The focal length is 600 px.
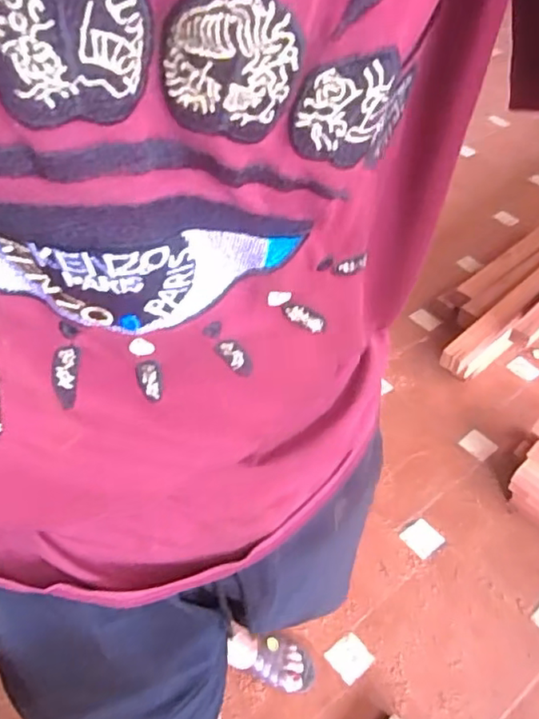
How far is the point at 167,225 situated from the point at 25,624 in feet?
1.023

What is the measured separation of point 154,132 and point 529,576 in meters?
1.320

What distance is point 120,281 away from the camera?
0.641ft

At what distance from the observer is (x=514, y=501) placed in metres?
1.302

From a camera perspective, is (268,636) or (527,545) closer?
(268,636)

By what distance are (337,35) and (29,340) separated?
0.482 ft

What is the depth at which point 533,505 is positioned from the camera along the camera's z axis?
128.2cm

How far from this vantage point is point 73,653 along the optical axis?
0.395 metres

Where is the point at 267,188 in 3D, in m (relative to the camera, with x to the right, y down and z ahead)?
(0.000, -0.050, 0.182)

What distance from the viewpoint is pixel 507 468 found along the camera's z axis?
4.656 feet

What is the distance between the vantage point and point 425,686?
109.3 cm

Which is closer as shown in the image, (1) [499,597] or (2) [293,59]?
(2) [293,59]

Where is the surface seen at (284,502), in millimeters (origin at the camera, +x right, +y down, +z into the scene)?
(10, 98, 403)

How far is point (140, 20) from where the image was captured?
148 millimetres

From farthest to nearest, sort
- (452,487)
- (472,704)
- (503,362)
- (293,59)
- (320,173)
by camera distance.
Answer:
1. (503,362)
2. (452,487)
3. (472,704)
4. (320,173)
5. (293,59)

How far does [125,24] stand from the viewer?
0.146 meters

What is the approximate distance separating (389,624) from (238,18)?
1.226 meters

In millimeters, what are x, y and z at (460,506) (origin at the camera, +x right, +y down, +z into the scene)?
(446, 345, 1361)

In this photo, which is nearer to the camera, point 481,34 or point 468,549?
point 481,34

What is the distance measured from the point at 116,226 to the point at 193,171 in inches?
1.06

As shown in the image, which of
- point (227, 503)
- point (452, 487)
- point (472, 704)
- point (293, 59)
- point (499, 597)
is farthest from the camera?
point (452, 487)

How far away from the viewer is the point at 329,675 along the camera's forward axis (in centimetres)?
110.8

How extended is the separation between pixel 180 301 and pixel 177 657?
326mm
